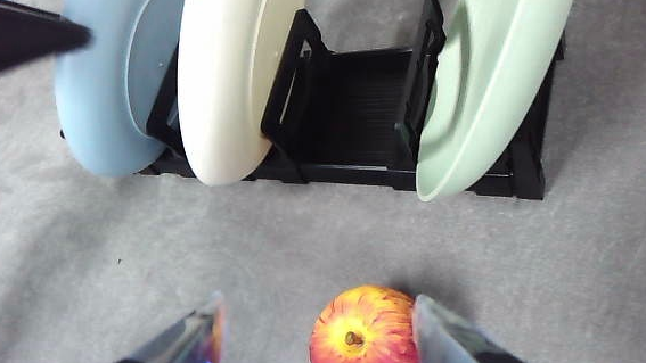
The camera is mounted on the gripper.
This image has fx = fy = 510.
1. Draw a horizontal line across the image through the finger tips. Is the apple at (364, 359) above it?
no
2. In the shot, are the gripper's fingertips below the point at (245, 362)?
no
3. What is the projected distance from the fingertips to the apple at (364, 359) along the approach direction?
113 mm
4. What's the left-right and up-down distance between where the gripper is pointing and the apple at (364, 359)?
right: 23 mm; down: 100 mm
